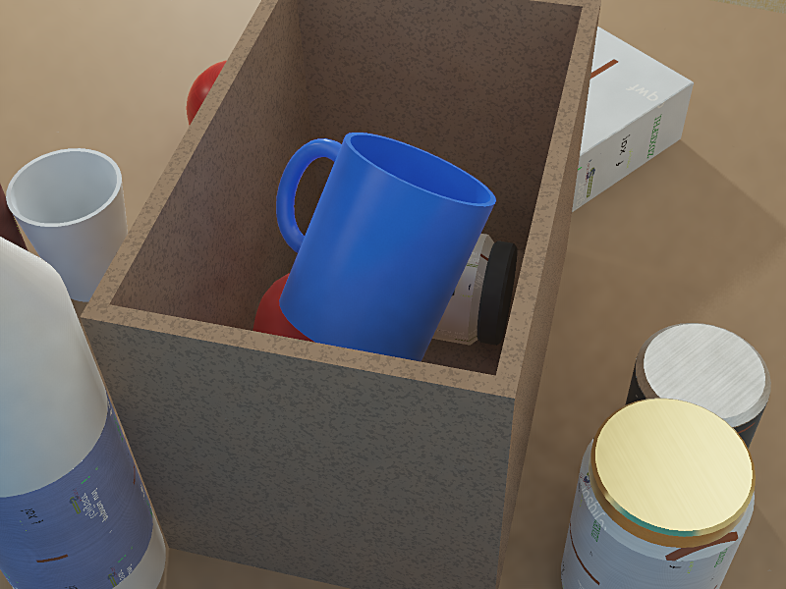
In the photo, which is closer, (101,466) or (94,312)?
(94,312)

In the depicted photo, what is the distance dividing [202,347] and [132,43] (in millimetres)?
595

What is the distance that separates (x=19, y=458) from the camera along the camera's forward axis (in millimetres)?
483

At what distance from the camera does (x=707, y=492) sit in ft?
1.701

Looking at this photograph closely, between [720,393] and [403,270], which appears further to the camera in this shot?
[720,393]

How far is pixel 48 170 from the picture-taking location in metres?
0.763

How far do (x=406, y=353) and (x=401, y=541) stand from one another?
104 millimetres

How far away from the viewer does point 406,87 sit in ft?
2.347

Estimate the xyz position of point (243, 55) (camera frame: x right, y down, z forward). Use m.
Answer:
(-0.086, -0.137, 0.614)

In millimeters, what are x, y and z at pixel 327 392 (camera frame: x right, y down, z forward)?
(-29, 44, 483)

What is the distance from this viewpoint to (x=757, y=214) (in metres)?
0.827

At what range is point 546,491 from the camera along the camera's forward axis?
2.206 ft

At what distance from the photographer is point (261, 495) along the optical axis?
1.879 feet

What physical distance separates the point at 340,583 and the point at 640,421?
0.680ft

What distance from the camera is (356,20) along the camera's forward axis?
68.4 cm

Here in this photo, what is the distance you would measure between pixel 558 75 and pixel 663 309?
0.196 metres

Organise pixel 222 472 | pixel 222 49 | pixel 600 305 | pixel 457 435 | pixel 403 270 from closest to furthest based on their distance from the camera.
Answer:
pixel 457 435 < pixel 403 270 < pixel 222 472 < pixel 600 305 < pixel 222 49
